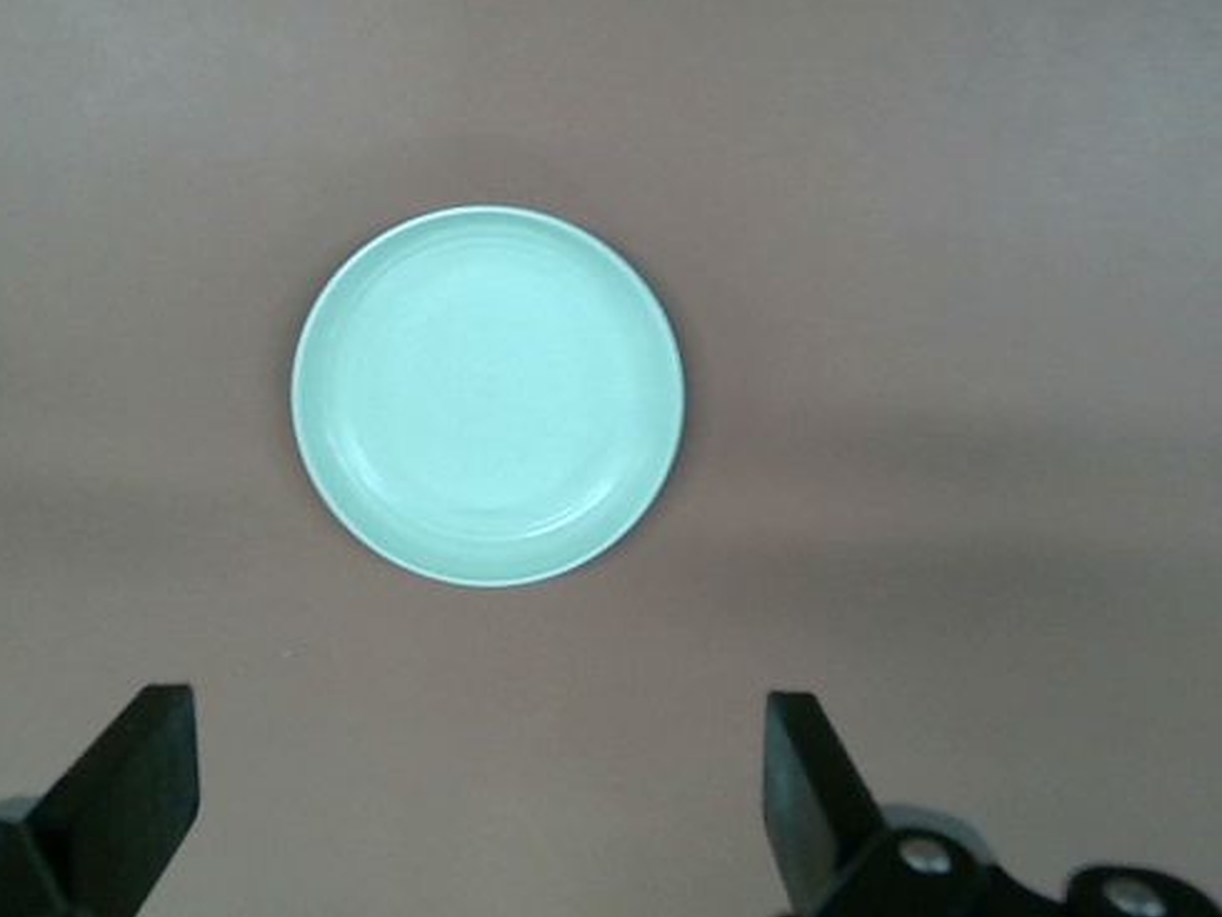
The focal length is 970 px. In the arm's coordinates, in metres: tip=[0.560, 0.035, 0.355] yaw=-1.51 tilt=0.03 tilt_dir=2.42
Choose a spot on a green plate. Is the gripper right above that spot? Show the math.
Green plate: pixel (488, 393)
Spot straight below the gripper: (543, 380)
Error right in the image ≈ -0.028 m
Error up in the image ≈ -0.006 m
Image right, in the arm's axes = (cos(yaw), sin(yaw)) = (cos(-1.51), sin(-1.51)) = (0.061, -0.998)
Image up, in the arm's axes = (-sin(yaw), cos(yaw)) = (0.998, 0.061)
Move = error right × image right + error up × image up = -0.028 × (0.061, -0.998) + (-0.006) × (0.998, 0.061) = (-0.008, 0.028) m
New position = tip + move = (0.560, 0.035) + (-0.008, 0.028) = (0.552, 0.063) m
Length of the move = √((-0.008)² + 0.028²) = 0.029 m
Lined up (within 0.02 m)? 0.029 ≥ 0.02, so no
